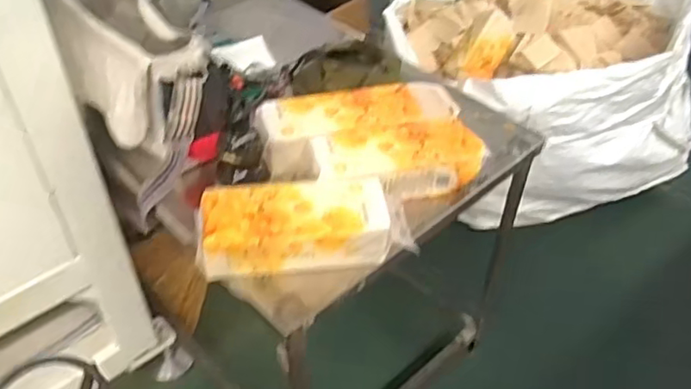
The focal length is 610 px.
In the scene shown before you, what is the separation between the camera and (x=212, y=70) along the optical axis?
113.2 centimetres

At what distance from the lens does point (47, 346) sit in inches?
63.09

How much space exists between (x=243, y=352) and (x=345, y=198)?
1.221m

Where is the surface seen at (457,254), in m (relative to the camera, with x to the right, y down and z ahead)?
(0.411, 0.219, 2.244)

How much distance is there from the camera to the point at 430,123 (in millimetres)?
1211

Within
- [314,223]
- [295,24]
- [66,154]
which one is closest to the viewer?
[314,223]

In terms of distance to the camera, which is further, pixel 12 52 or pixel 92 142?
pixel 92 142

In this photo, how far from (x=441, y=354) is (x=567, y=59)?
3.965 ft

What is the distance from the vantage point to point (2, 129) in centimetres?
111.8

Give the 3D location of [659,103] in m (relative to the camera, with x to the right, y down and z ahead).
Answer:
(1.146, -0.332, 2.238)

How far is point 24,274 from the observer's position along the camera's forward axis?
1.323m

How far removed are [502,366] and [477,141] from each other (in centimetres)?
87.4

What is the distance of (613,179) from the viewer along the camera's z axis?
2287 mm

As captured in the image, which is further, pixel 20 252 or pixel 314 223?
pixel 20 252

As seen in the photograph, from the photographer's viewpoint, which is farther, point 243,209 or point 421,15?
point 421,15

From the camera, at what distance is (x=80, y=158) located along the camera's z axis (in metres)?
1.230

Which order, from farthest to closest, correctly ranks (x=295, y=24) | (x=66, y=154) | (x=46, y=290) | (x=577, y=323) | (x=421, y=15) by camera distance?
1. (x=421, y=15)
2. (x=295, y=24)
3. (x=577, y=323)
4. (x=46, y=290)
5. (x=66, y=154)

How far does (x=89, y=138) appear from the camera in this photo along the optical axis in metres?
1.248

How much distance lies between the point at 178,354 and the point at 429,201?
105.8 cm

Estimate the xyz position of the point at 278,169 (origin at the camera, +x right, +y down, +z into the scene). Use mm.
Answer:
(-132, -48, 1209)

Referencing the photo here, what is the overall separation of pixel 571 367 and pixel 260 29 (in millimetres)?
1311

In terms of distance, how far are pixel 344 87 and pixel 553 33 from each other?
1344 mm

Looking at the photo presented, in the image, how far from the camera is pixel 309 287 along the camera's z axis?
1.043m
